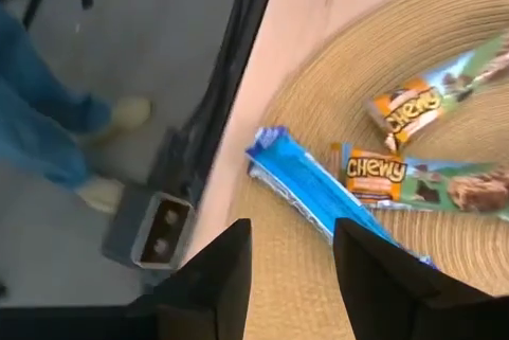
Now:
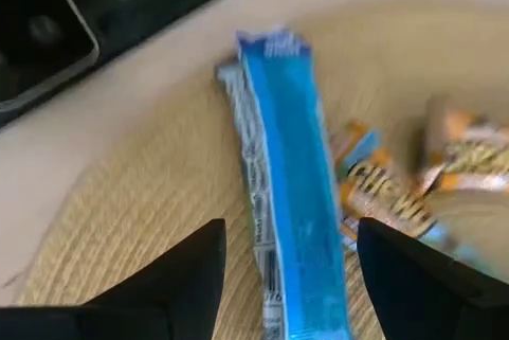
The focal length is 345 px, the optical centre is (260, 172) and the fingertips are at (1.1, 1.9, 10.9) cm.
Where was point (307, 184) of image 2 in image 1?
[327, 196]
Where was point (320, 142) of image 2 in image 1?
[320, 172]
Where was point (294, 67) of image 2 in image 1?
[281, 145]
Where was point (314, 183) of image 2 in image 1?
[330, 193]
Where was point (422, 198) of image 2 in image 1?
[397, 153]
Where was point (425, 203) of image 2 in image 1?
[396, 158]
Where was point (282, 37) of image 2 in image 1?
[265, 133]
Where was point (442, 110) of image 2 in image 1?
[368, 105]
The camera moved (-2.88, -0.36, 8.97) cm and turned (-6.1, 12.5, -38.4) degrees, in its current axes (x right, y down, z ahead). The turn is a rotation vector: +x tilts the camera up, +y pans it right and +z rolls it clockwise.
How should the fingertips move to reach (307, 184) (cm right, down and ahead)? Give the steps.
Match in image 1: (327, 196)
Lens distortion: small
Without the rotation = (327, 196) rotated by (6.1, -12.5, 38.4) degrees = (239, 173)
Parallax in x = 239 − 307 = -68 px
Pixels from centre = 239 − 260 = -21 px
Depth = (focal length × move right − pixels from centre × move ahead) / parallax = (345 × (-2.88) − (-21) × 8.97) / (-68) = (-993.6 − (-188.37)) / (-68) = -805.23 / (-68) = 11.8 cm
Right of the camera = (x − centre x) × depth / focal length = (307 − 260) × 11.8 / 345 = 1.6 cm
Down from the camera = (y − centre y) × depth / focal length = (184 − 172) × 11.8 / 345 = 0.4 cm
Offset = (right, down, depth) − fingertips = (1.6, 0.4, 11.8) − (1.1, 1.9, 10.9) = (0.5, -1.5, 0.9) cm
Between the fingers? maybe
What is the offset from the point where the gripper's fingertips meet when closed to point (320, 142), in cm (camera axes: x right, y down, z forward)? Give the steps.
Match in image 1: (320, 172)
Lens distortion: small
Without the rotation = (320, 172) rotated by (6.1, -12.5, 38.4) degrees = (249, 151)
Parallax in x = 249 − 320 = -71 px
Pixels from centre = 249 − 260 = -11 px
Depth = (focal length × move right − pixels from centre × move ahead) / parallax = (345 × (-2.88) − (-11) × 8.97) / (-71) = (-993.6 − (-98.67)) / (-71) = -894.93 / (-71) = 12.6 cm
Right of the camera = (x − centre x) × depth / focal length = (320 − 260) × 12.6 / 345 = 2.2 cm
Down from the camera = (y − centre y) × depth / focal length = (142 − 172) × 12.6 / 345 = -1.1 cm
Offset = (right, down, depth) − fingertips = (2.2, -1.1, 12.6) − (1.1, 1.9, 10.9) = (1.1, -3.0, 1.7) cm
Between the fingers? no
